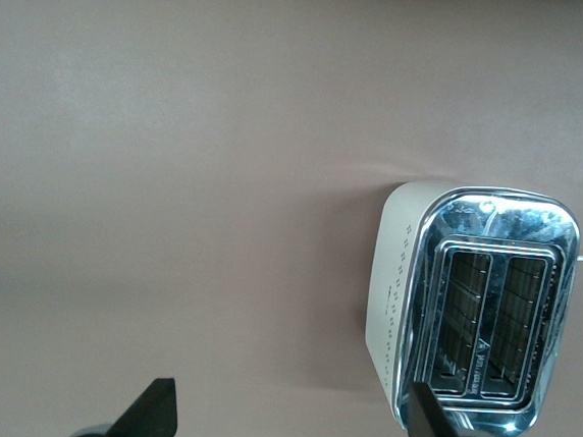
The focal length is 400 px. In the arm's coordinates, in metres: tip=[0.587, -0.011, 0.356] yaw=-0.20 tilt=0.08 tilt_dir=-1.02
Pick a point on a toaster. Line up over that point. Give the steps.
Toaster: pixel (482, 306)
Spot straight below the gripper: (296, 245)
Offset right in the image ≈ 0.173 m
Offset up in the image ≈ -0.033 m
Image right, in the arm's axes = (cos(yaw), sin(yaw)) = (cos(-0.20), sin(-0.20)) = (0.980, -0.199)
Image up, in the arm's axes = (-sin(yaw), cos(yaw)) = (0.199, 0.980)
Move = offset right * image right + offset up * image up = 0.173 * (0.980, -0.199) + (-0.033) * (0.199, 0.980) = (0.163, -0.067) m
Goal = tip + move = (0.587, -0.011) + (0.163, -0.067) = (0.750, -0.078) m
Distance to move = sqrt(0.163^2 + (-0.067)^2) = 0.176 m
Already lined up (within 0.02 m)? 0.176 >= 0.02, so no
